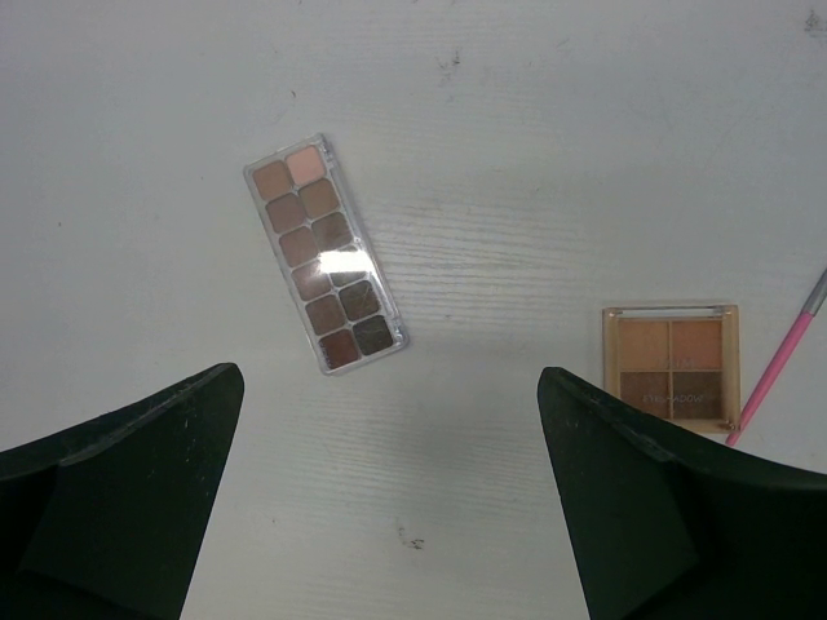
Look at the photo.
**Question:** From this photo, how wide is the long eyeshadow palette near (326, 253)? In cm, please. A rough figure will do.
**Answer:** 5

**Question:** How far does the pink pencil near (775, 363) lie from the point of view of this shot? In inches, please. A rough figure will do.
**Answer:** 10

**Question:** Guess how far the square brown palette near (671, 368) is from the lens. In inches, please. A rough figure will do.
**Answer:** 10

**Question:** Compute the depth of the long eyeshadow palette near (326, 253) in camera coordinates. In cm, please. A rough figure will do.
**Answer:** 29

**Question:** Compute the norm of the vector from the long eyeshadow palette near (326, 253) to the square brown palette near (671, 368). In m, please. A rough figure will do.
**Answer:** 0.20

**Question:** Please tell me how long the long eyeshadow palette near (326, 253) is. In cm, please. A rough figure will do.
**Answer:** 13

